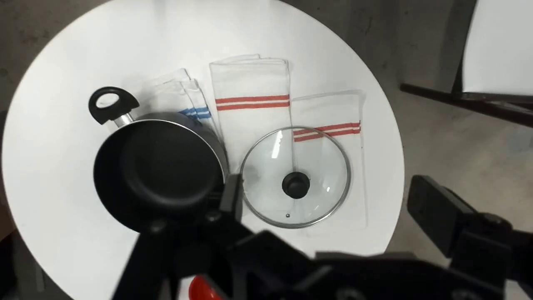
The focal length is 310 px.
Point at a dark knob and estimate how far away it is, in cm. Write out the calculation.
Position in the image: (295, 184)
Opposite edges: (284, 178), (308, 190)
Span in pixels = √((308 − 284)² + (190 − 178)²) = 27 px
True span ≈ 5.6 cm
Distance = focal length × true span ÷ span in pixels = 310 × 5.6 ÷ 27 = 64.3 cm
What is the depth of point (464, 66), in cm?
91.2
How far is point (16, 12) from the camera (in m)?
1.27
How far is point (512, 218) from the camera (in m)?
1.65
